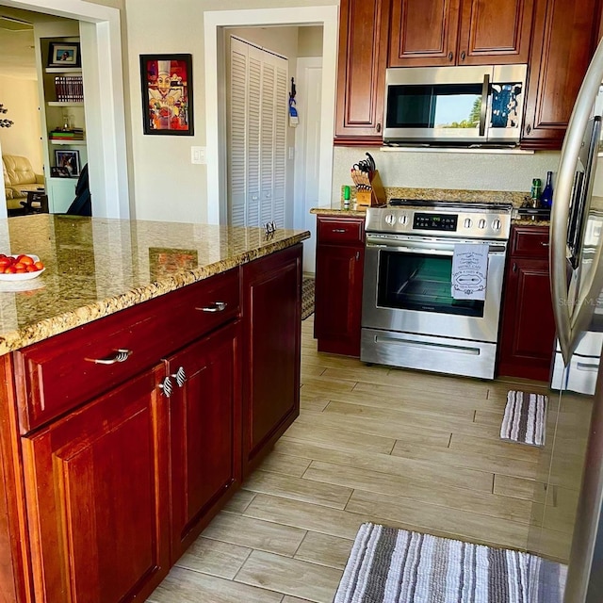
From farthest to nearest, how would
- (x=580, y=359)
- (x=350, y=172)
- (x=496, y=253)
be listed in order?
1. (x=350, y=172)
2. (x=496, y=253)
3. (x=580, y=359)

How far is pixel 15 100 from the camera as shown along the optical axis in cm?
1152

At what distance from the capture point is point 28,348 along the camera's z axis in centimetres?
105

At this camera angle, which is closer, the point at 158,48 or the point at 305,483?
the point at 305,483

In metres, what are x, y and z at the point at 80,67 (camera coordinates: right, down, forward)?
(-1.89, -2.00, 5.09)

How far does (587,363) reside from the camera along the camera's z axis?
0.97 meters

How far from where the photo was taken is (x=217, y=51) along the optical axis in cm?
411

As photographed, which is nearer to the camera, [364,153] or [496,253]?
[496,253]

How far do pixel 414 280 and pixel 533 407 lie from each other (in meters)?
0.94

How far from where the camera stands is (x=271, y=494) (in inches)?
87.7

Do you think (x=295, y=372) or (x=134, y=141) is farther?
(x=134, y=141)

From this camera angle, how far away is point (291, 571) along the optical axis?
182cm

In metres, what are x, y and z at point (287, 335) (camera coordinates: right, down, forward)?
(-0.05, 0.14, 2.36)

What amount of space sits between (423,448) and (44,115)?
458 centimetres

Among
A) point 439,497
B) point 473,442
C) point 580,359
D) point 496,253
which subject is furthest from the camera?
point 496,253

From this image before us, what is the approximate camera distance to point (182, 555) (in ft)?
5.70

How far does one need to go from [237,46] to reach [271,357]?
3383mm

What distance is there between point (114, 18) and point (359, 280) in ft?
8.28

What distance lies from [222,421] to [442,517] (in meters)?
0.87

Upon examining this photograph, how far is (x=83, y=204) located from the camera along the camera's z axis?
4.48 meters

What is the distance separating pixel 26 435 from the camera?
3.48ft

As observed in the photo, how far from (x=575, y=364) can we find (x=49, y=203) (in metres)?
5.36

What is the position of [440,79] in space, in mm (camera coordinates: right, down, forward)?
(790, -1261, 3391)
